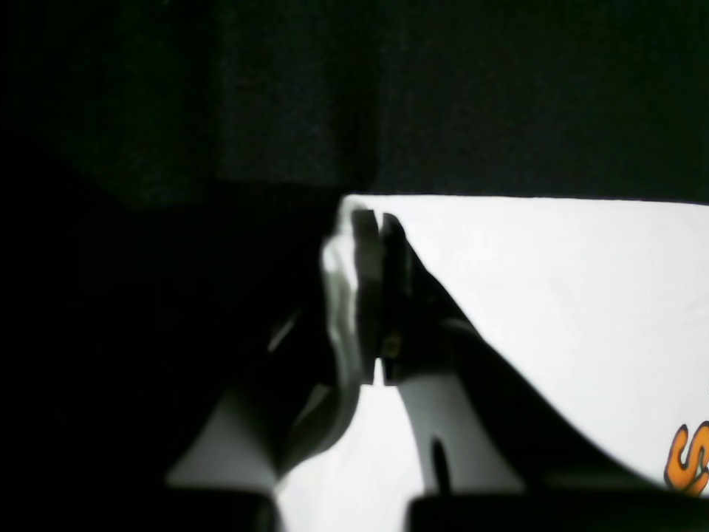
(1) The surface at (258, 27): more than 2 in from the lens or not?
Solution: Yes
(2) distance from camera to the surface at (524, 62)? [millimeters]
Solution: It's roughly 137 mm from the lens.
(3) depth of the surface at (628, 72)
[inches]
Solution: It's about 6 in away.
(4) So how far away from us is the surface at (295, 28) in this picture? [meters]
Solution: Somewhere near 0.10 m.
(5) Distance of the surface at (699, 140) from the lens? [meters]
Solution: 0.19 m, roughly.
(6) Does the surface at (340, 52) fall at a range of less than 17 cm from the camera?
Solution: Yes
